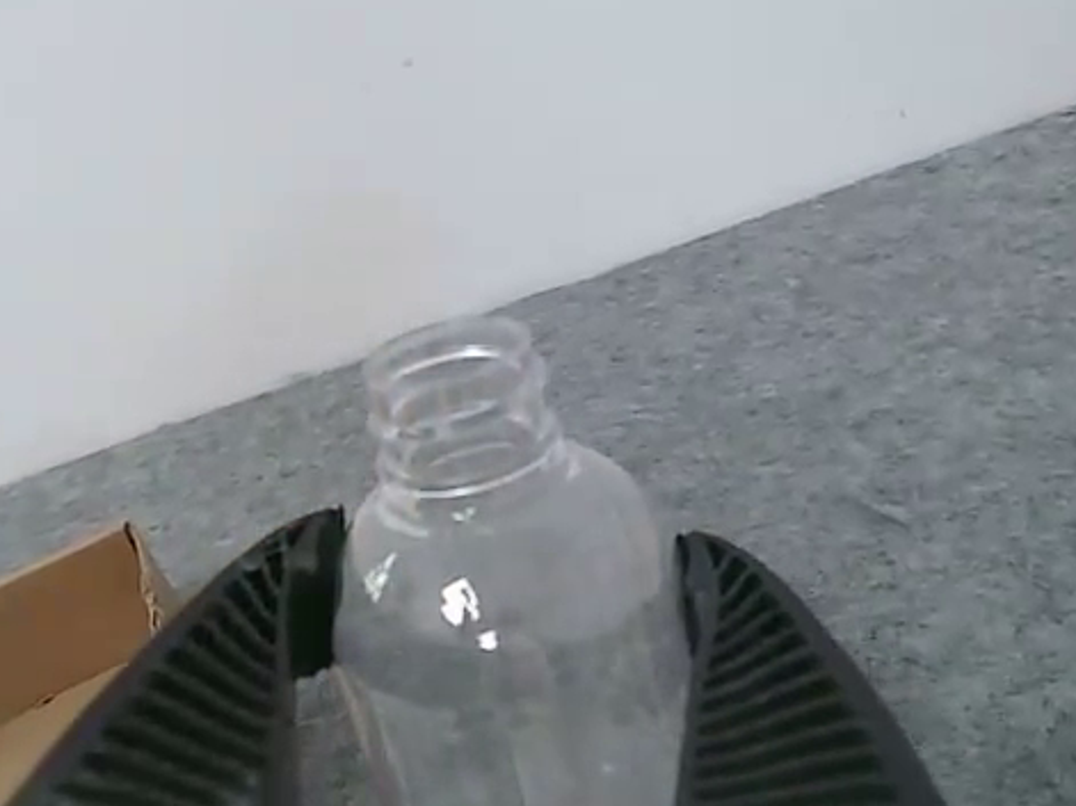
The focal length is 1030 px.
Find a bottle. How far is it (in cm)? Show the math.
Pixel: (508, 633)
Endpoints: (341, 601), (677, 601)
Apparent span = 677 - 341 = 336 px
Actual span: about 3.8 cm
Distance from the camera = focal length * actual span / apparent span = 1030 * 3.8 / 336 = 11.6 cm
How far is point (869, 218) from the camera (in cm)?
47.7
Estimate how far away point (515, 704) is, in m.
0.113
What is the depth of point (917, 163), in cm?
50.8
